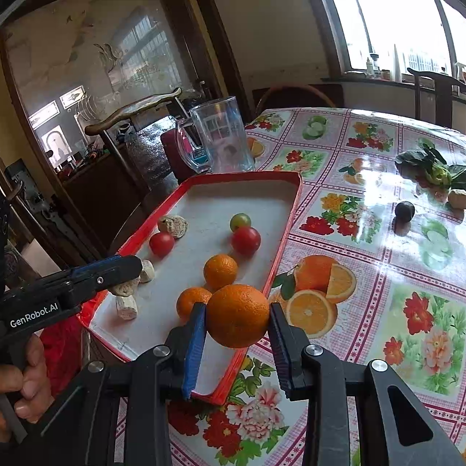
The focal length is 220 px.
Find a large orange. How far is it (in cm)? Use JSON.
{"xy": [236, 311], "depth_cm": 10.5}
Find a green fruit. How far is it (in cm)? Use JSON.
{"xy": [239, 221], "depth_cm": 26.5}
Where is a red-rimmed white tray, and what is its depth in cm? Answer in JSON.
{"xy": [206, 199], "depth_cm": 36.4}
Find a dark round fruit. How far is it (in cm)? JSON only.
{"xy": [404, 209], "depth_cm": 20.9}
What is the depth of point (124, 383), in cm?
6.3
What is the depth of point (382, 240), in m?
0.212
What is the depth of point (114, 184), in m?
1.068
